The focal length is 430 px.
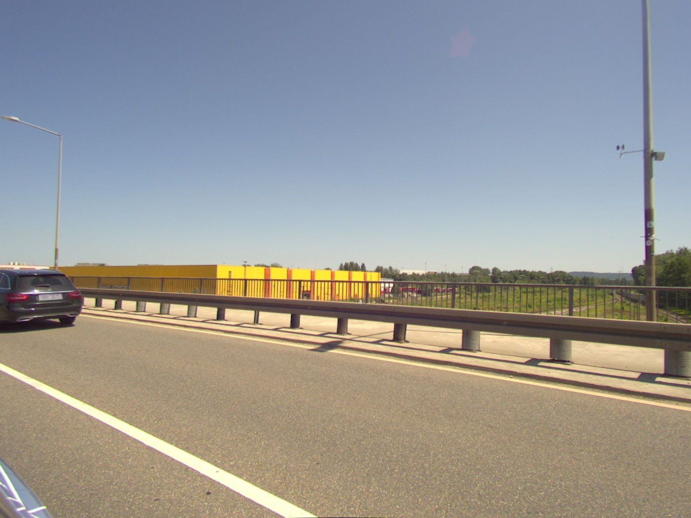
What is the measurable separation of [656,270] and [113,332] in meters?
11.0

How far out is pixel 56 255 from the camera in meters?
22.9

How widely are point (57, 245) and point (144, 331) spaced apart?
1723cm

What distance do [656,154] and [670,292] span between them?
8.13 ft

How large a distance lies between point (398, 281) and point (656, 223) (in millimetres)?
5390

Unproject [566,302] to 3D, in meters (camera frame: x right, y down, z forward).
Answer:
(4.34, 0.84, 8.49)

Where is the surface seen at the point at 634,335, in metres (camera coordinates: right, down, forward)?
(3.48, 0.89, 5.21)

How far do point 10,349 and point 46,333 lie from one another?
199 centimetres

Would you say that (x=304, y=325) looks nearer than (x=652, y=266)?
No

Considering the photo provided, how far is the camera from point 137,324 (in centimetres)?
1084

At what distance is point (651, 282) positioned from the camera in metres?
7.80

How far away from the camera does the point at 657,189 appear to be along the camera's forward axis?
25.9 feet

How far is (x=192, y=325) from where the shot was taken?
33.7ft

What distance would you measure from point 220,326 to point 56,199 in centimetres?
1891

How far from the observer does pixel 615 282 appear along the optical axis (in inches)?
311

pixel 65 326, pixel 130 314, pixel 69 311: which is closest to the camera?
pixel 69 311

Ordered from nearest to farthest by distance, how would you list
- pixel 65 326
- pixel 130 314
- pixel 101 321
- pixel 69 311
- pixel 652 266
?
1. pixel 652 266
2. pixel 69 311
3. pixel 65 326
4. pixel 101 321
5. pixel 130 314

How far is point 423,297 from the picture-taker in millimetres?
10506

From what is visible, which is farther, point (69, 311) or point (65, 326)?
point (65, 326)

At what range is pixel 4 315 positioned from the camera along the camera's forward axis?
31.3ft

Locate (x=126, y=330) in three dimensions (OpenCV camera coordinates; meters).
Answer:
(-5.08, 1.62, 9.99)

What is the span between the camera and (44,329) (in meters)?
10.2

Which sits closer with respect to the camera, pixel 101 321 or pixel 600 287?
pixel 600 287
